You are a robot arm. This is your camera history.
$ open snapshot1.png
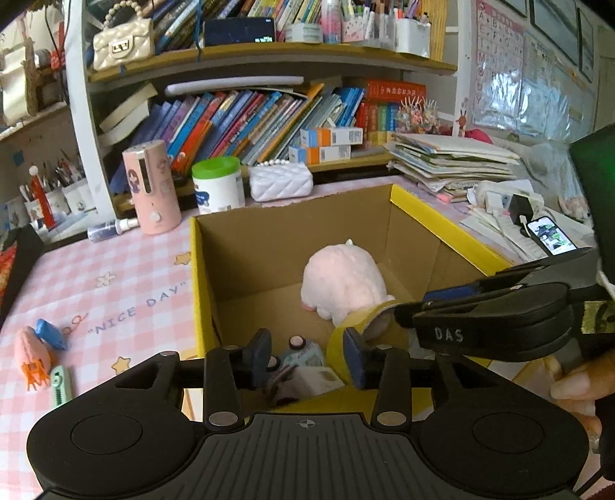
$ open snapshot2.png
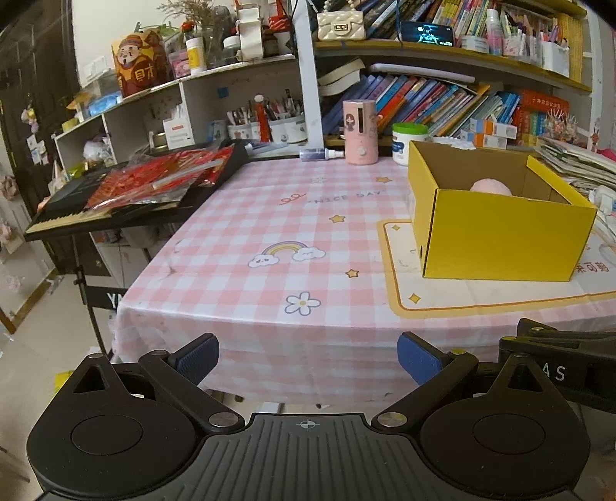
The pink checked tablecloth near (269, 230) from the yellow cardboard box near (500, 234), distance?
The distance is about 34.2 centimeters.
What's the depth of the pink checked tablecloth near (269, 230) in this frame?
I'd estimate 46.4 centimeters.
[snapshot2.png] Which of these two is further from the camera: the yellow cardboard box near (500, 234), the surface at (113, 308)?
Looks like the surface at (113, 308).
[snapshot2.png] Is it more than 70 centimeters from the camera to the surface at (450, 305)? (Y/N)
N
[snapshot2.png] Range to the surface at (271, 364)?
I'd say 33.6 centimeters.
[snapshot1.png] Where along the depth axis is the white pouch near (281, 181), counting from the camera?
54.3 centimeters from the camera.
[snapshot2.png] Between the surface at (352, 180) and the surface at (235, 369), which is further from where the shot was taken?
The surface at (352, 180) is further.
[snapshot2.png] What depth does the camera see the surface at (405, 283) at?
Roughly 33.6 centimeters.
